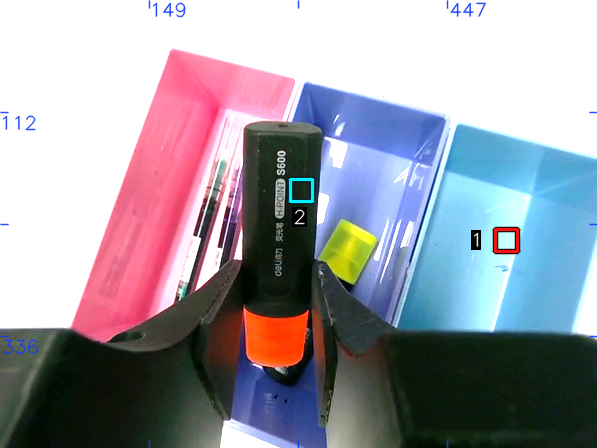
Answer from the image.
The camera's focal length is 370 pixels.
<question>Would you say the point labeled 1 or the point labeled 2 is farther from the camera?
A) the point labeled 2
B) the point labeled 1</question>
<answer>B</answer>
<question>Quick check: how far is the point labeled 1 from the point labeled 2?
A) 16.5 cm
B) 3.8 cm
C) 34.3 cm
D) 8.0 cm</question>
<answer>A</answer>
